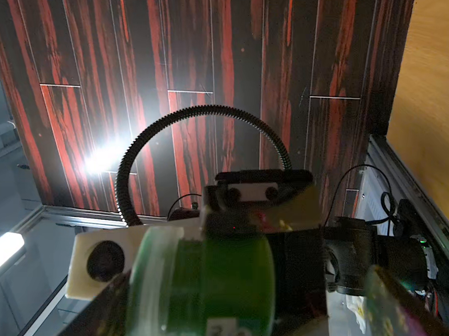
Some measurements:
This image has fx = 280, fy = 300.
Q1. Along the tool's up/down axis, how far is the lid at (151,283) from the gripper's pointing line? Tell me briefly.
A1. Nudge it 0.7 inches up.

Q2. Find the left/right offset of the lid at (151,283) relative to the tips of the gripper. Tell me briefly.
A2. Something like 1.0 inches to the left.

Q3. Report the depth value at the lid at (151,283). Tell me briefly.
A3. Close to 3.1 inches.

